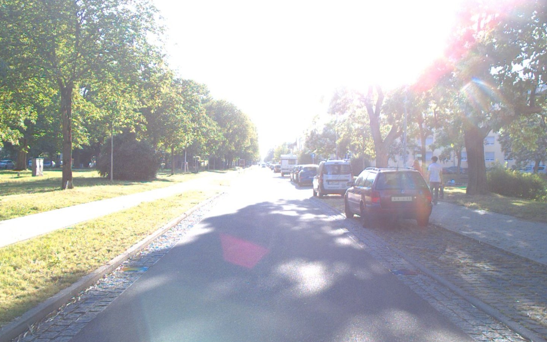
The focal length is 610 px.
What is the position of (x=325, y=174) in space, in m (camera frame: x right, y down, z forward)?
(2.51, 0.16, 29.09)

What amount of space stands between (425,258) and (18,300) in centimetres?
670

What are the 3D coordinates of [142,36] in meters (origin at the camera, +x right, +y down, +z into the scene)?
(-5.62, -5.55, 26.28)

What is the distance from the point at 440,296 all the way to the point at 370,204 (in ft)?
25.1

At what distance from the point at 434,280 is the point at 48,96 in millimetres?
21634

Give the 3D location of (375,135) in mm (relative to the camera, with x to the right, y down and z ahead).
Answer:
(7656, -2540, 45833)

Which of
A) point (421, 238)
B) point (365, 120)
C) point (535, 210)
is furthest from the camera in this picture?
point (365, 120)

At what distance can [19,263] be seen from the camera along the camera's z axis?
8.81 meters

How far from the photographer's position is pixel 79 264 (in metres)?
9.35

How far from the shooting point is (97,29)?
22185 millimetres

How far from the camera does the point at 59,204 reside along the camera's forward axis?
19550 mm

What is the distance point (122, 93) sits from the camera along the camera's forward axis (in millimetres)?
28546

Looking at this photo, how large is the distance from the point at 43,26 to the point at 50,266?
14324mm

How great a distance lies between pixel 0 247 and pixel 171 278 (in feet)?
11.3

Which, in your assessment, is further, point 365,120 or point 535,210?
point 365,120

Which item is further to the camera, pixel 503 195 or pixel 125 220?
pixel 503 195

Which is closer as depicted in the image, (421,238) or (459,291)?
(459,291)

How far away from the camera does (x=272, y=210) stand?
20521mm

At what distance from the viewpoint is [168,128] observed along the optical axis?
44.6 metres

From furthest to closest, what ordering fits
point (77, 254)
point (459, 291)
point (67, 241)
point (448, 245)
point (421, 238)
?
1. point (421, 238)
2. point (448, 245)
3. point (67, 241)
4. point (77, 254)
5. point (459, 291)

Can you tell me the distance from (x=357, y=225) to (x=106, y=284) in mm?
9243

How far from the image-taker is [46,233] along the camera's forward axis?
40.0 ft

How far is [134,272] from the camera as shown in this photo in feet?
30.5
